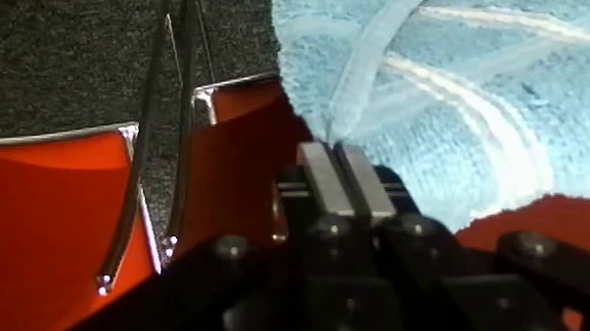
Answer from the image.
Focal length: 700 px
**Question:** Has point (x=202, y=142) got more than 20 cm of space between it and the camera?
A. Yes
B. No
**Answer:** A.

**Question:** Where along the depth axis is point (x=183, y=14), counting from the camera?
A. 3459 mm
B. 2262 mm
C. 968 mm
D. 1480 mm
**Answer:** C.

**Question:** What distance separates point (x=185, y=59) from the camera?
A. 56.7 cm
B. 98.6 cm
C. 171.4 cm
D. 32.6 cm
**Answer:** B.

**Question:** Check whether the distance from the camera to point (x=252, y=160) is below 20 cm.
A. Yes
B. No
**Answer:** B.

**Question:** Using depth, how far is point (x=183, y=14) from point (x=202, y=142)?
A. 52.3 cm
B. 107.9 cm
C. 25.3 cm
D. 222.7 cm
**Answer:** A.

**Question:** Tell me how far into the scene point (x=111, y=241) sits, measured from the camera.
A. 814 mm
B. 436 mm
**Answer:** B.

